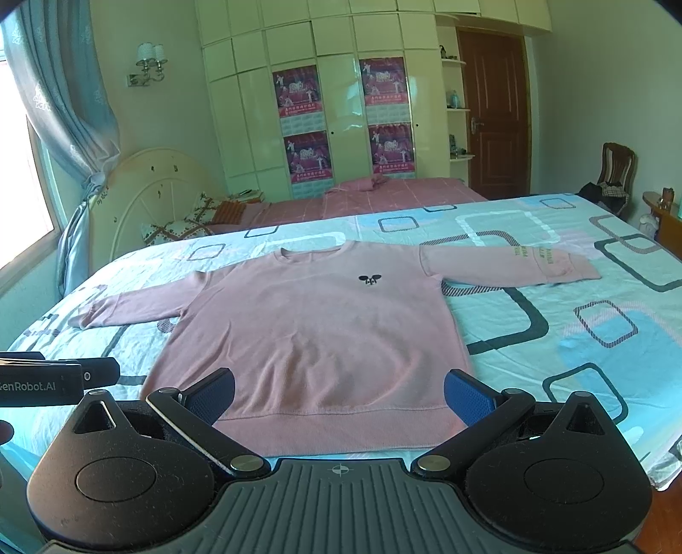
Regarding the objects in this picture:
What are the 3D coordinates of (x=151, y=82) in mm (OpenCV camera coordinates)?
(-1218, -1365, 1430)

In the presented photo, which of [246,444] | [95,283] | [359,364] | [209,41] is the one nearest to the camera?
[246,444]

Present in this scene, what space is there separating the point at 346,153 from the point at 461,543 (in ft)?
9.468

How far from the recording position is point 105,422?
0.221ft

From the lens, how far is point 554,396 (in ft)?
1.033

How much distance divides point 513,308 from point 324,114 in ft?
8.372

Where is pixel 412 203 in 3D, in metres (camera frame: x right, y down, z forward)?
(0.406, -0.517, 1.724)

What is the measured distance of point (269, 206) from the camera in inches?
90.84

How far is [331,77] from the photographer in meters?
2.250

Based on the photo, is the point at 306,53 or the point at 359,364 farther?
the point at 306,53

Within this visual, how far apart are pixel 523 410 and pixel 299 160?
288.8 centimetres

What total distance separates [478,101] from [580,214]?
8.984 feet

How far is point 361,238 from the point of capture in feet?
2.641

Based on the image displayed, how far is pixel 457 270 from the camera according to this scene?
0.609 metres

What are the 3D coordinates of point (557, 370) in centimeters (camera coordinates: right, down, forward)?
(29.3, 10.2, 34.9)

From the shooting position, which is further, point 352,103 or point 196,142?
point 352,103

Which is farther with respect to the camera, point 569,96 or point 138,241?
point 569,96

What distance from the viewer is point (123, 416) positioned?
64 millimetres

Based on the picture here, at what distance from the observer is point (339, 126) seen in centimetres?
249.3

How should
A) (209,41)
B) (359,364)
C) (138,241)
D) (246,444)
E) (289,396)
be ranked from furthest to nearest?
(209,41)
(138,241)
(359,364)
(289,396)
(246,444)

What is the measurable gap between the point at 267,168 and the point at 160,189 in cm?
127.8

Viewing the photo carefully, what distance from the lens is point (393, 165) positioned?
8.738 ft

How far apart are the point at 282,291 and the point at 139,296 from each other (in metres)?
0.399
